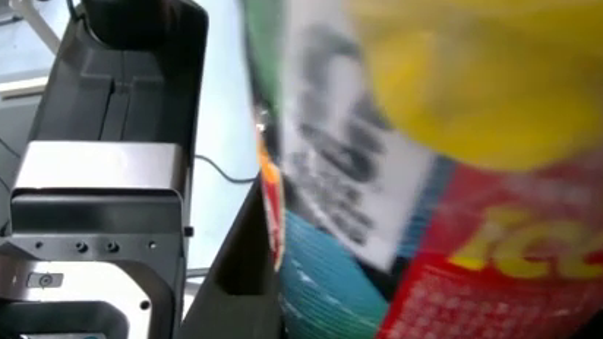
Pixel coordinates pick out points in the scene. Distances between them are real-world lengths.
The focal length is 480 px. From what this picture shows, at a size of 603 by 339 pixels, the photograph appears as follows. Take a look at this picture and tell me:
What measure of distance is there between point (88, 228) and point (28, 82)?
5.499 feet

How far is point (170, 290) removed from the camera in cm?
38.4

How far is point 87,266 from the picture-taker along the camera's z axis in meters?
0.380

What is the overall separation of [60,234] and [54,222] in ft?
0.034

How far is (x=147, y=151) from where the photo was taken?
0.414 metres

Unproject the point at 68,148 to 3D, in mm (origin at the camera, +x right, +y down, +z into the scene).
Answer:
(-194, -18, 416)

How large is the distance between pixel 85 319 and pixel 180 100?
0.198 metres

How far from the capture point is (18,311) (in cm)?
35.4

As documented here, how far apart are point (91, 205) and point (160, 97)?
0.373ft

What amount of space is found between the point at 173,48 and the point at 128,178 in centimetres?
14.7

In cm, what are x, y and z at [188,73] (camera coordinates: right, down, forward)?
(-10.7, -9.1, 46.4)

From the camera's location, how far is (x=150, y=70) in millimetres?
459

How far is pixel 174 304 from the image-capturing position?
0.383 meters

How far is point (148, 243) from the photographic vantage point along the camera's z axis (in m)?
0.401

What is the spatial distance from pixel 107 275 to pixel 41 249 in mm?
61

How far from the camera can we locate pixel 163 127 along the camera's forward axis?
0.428 m

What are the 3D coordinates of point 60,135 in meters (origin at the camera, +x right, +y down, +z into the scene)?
(-0.204, -0.029, 0.424)

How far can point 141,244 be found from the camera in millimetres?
400
